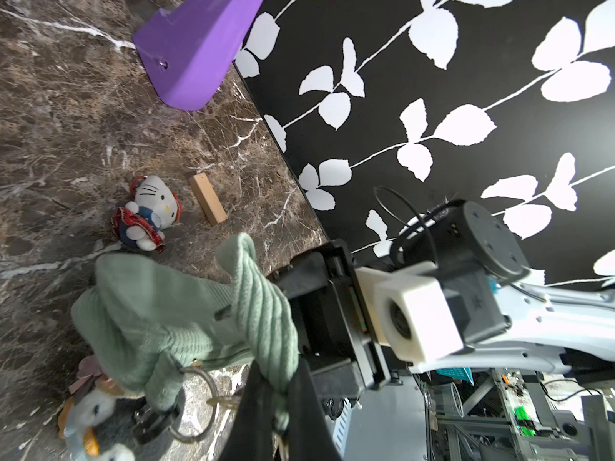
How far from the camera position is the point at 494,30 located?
504mm

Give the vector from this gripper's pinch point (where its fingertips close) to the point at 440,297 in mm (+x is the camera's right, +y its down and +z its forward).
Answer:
(62, -23, 13)

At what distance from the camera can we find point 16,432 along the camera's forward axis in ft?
0.557

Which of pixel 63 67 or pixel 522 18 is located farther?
pixel 522 18

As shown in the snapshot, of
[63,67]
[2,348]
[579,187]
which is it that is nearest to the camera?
[2,348]

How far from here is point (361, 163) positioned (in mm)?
681

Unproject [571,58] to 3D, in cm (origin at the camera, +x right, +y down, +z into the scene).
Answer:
(45.5, -28.1, 49.4)

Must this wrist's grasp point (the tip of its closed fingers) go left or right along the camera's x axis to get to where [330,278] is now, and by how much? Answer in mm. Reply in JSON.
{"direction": "right", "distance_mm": 25}

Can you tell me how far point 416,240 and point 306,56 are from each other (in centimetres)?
57.2

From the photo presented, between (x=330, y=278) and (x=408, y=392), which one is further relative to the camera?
(x=408, y=392)

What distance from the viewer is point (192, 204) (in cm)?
36.2

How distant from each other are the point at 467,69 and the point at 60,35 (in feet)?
2.195

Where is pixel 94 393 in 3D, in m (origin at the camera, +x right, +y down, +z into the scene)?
(-0.138, 0.099, 0.156)

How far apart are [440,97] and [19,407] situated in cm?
74.4

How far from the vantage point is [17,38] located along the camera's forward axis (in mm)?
234

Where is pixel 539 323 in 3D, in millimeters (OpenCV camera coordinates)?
(224, 84, 280)

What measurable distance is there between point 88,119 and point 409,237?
0.361m

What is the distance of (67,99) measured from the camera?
0.846 feet

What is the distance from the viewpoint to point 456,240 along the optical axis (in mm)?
185

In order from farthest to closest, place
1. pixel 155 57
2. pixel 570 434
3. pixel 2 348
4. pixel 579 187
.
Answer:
1. pixel 570 434
2. pixel 579 187
3. pixel 155 57
4. pixel 2 348

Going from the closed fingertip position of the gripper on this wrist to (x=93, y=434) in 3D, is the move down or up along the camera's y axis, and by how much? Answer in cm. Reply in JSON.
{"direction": "down", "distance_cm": 6.9}

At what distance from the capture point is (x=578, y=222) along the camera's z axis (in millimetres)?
601

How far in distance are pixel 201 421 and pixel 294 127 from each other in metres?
0.620

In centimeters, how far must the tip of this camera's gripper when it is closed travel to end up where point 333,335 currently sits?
8.4

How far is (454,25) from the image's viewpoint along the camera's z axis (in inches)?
20.32

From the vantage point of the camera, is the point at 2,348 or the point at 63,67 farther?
the point at 63,67

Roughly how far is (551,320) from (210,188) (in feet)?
1.389
